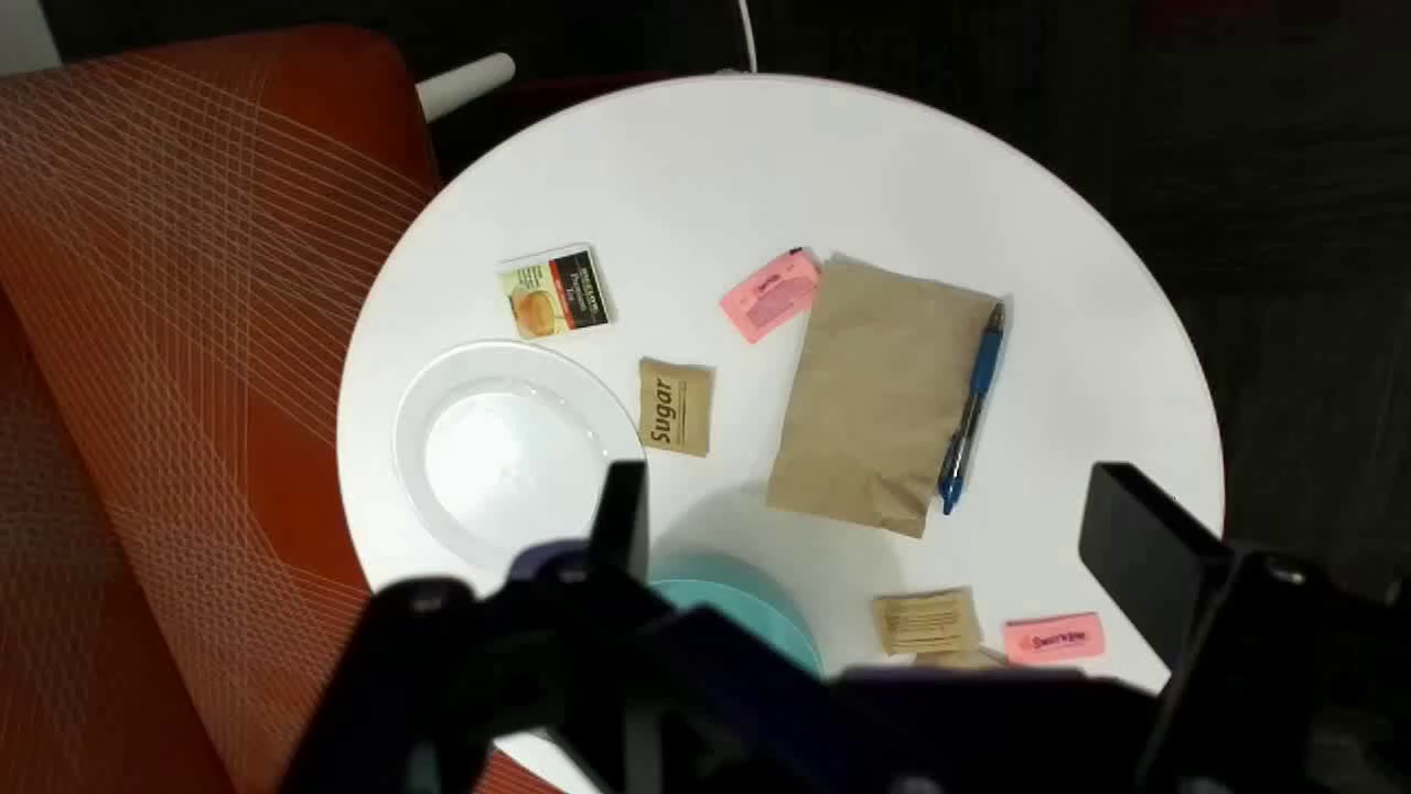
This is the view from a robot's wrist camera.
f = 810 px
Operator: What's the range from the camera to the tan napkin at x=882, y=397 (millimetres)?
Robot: 491mm
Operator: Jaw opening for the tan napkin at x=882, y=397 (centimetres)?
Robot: 10.2cm
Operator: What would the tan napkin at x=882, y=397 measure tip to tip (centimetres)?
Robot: 15.5cm
